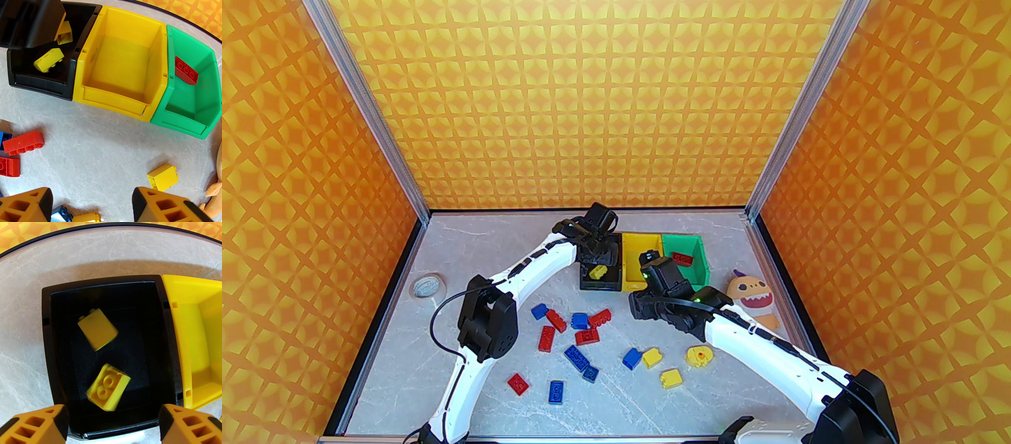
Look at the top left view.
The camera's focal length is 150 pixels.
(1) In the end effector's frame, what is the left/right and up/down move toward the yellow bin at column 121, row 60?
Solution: 2.3 inches right and 2.2 inches up should do it.
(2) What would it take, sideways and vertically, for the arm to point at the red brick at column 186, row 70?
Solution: Translate 7.7 inches right and 2.2 inches up.
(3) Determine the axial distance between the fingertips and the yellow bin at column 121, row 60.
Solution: 9.0 inches in the pointing direction.
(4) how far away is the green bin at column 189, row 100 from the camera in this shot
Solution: Roughly 9.8 inches.
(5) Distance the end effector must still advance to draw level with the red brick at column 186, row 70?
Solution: About 7.9 inches, forward only.
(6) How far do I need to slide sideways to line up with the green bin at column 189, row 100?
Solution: My estimate is 7.9 inches right.
